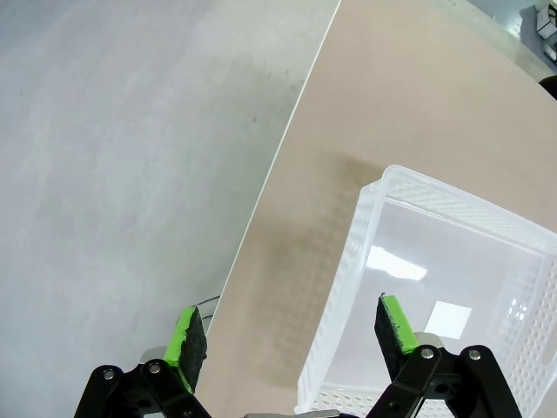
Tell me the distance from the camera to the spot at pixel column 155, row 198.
I'd estimate 785 mm.
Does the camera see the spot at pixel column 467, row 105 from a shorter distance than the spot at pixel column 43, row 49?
yes
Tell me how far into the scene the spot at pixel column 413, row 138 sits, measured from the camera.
It's 271 mm away.
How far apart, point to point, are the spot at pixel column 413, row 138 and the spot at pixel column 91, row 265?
approx 830 mm
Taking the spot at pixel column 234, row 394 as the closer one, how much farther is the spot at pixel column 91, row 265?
502 mm more distance.
